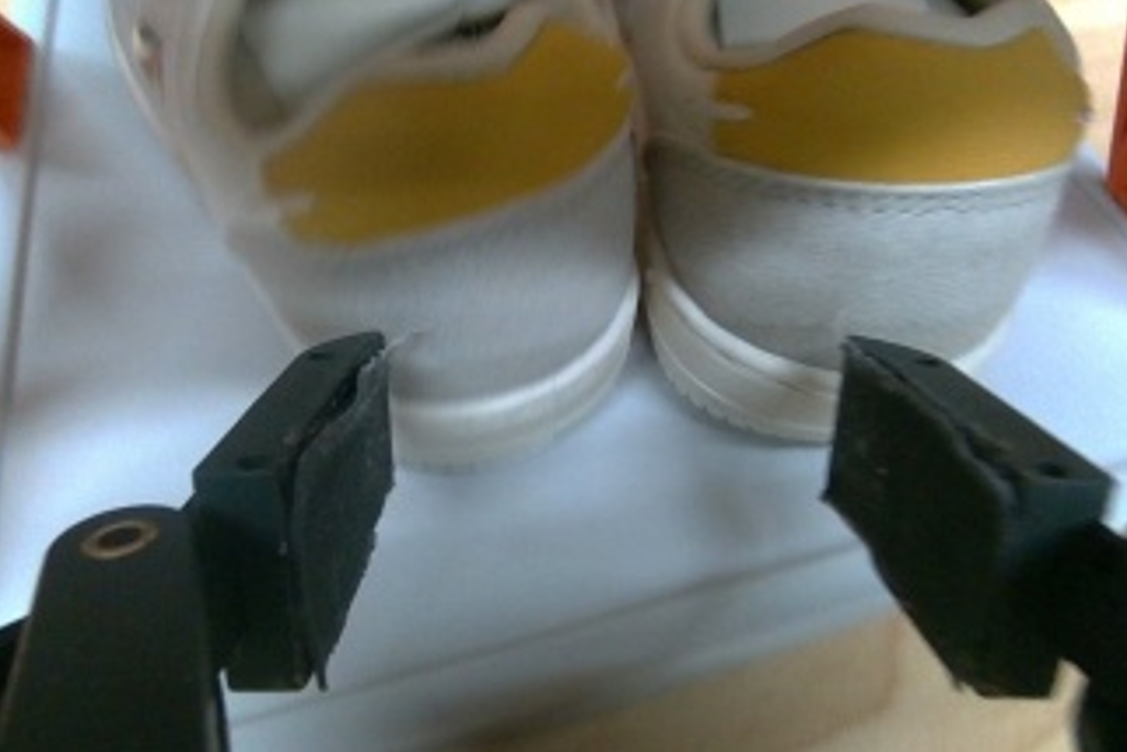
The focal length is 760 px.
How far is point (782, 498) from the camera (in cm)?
12.9
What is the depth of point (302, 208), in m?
0.089
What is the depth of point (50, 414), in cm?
13.4
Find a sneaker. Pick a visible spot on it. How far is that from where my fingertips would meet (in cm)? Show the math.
Where the fingertips would meet: at (608, 390), depth ≈ 11.2 cm
Sneaker: at (855, 54), depth ≈ 9.1 cm
Forward = object depth − fingertip depth = 9.1 − 11.2 = -2.1 cm
Right of the fingertips ≈ 2.8 cm
Down from the fingertips ≈ -4.2 cm
Straight-line distance = √(forward² + right² + down²) = √((-2.1)² + 2.8² + (-4.2)²) = 5.5 cm
